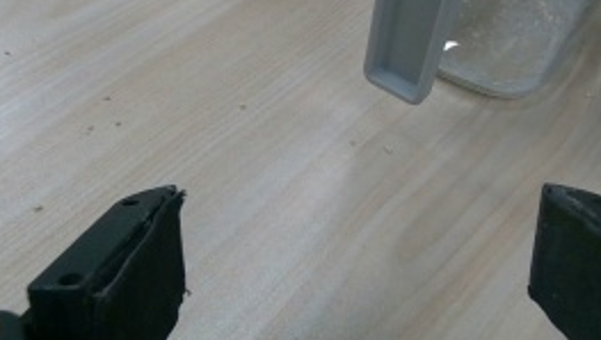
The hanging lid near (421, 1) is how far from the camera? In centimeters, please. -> about 13.2 centimeters
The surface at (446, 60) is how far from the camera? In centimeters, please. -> about 18.3 centimeters
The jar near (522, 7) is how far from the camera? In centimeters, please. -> about 15.8 centimeters
